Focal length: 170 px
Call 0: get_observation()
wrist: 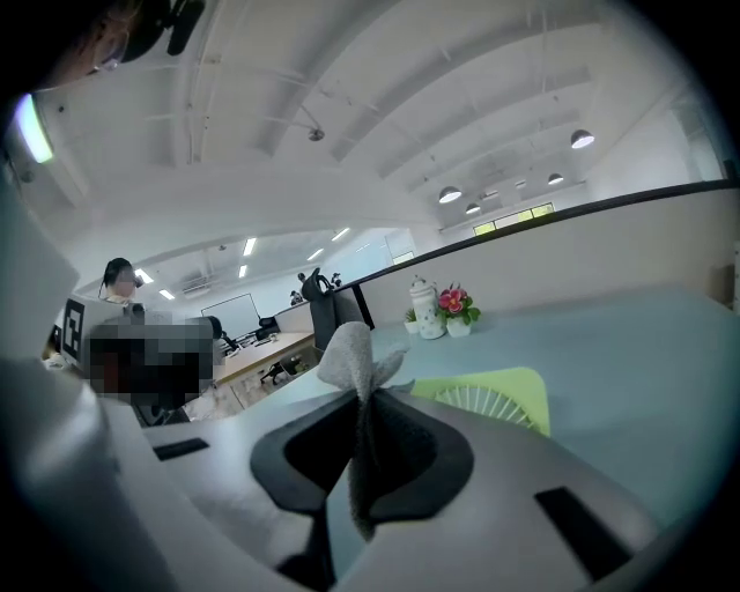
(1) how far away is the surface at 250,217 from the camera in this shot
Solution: 6.8 feet
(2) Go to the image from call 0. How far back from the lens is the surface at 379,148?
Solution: 9.6 feet
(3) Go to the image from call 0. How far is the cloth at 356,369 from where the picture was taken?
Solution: 0.3 feet
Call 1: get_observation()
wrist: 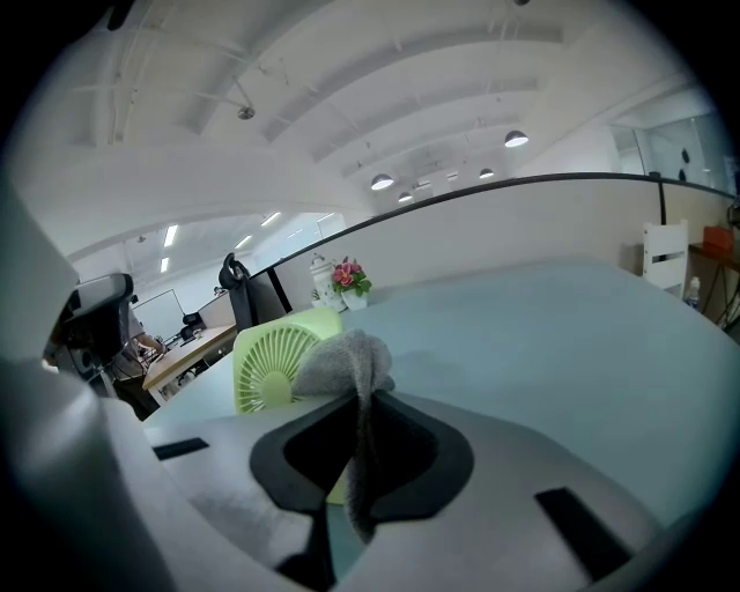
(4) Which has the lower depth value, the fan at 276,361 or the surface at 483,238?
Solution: the fan at 276,361
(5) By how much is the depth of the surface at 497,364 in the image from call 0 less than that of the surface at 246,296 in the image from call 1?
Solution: 1.4 feet
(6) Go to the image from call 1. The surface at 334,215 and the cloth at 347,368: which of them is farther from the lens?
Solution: the surface at 334,215
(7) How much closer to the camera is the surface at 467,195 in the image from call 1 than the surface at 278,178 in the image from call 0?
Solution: 6.4 feet
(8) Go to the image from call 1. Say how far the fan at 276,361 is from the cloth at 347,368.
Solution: 0.3 feet
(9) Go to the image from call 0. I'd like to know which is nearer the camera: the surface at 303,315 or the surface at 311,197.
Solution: the surface at 303,315
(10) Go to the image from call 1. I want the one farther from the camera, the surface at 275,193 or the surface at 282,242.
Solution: the surface at 282,242
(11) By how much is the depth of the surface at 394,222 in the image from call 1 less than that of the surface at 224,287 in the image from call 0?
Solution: 12.7 feet
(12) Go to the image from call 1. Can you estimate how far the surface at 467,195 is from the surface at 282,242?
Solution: 21.0 feet
